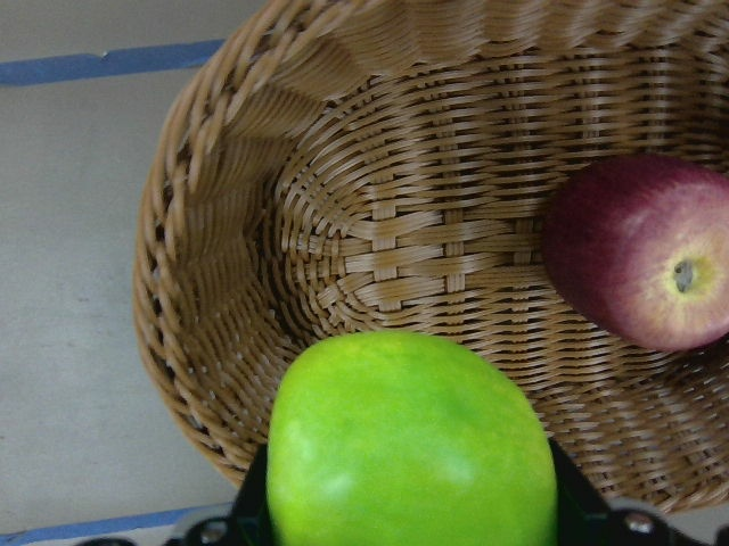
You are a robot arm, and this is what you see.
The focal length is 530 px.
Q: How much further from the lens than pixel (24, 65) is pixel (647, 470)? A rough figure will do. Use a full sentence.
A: From the viewpoint, pixel (647, 470) is farther than pixel (24, 65) by approximately 4 cm.
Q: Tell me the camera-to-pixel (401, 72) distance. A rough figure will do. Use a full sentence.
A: The camera sees pixel (401, 72) at a depth of 22 cm.
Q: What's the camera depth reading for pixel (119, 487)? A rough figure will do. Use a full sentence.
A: Seen from the camera, pixel (119, 487) lies at a depth of 28 cm.
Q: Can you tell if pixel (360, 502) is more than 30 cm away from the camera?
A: No
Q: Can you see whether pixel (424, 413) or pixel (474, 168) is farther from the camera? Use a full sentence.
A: As for pixel (424, 413) and pixel (474, 168), the farther away is pixel (474, 168).
